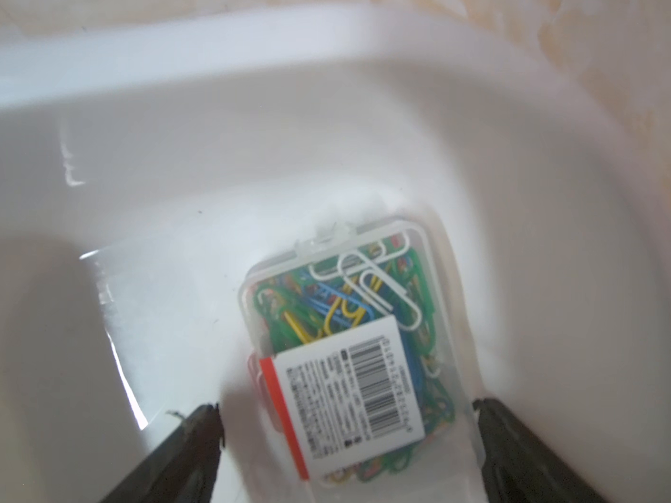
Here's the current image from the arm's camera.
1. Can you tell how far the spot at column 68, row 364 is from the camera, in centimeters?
Approximately 10.2 cm.
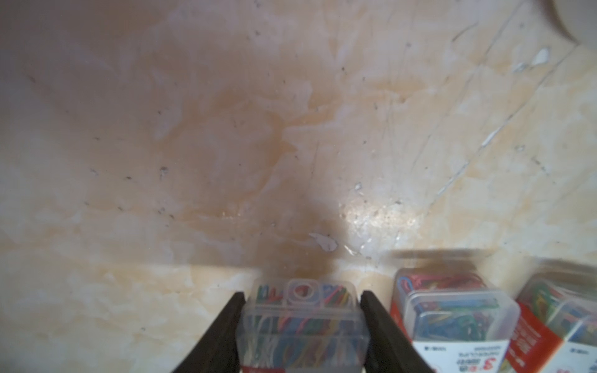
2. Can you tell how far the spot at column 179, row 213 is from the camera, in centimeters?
Approximately 10.4 cm.
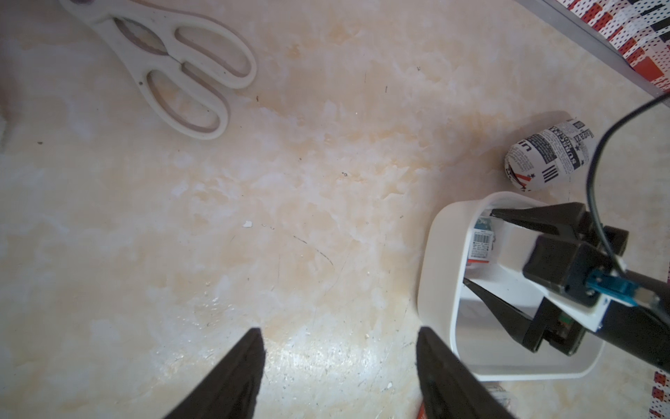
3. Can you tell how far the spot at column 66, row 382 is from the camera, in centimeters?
Approximately 16.8 cm.
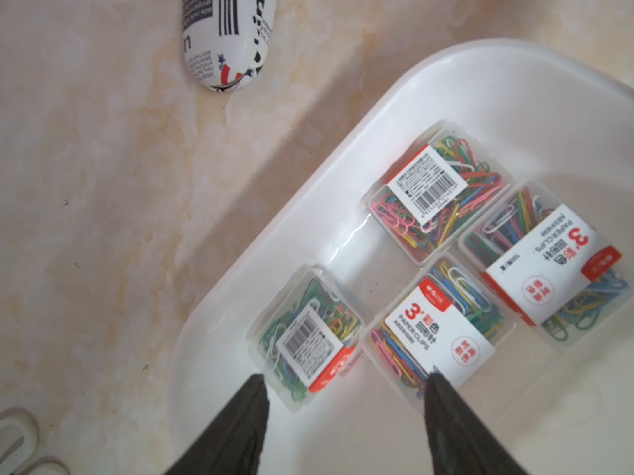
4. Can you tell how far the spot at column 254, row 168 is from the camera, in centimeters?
Approximately 21.0 cm.
